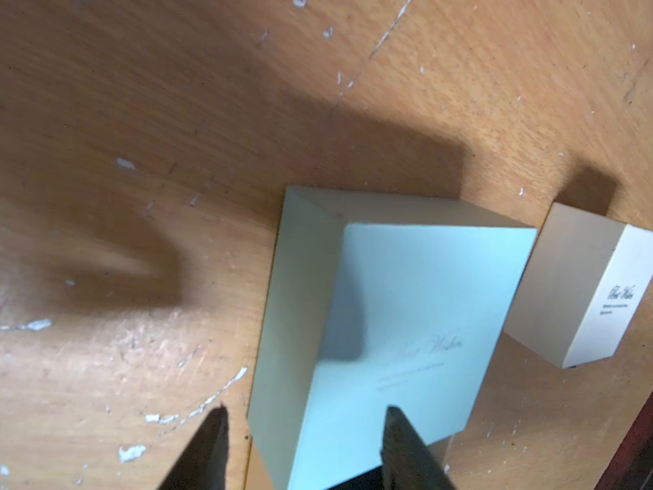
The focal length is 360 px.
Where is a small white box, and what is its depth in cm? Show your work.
Pixel: (593, 262)
Edge pixels: (552, 363), (612, 219)
Size in pixels = sqrt((612 - 552)**2 + (363 - 219)**2) = 156 px
Real size ~ 8.0 cm
Distance from the camera = focal length * real size / size in pixels = 360 * 8.0 / 156 = 18.5 cm
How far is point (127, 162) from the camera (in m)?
0.10
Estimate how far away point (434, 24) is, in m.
0.13
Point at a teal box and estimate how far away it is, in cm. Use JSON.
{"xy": [397, 273], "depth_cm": 10.7}
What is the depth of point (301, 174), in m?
0.12
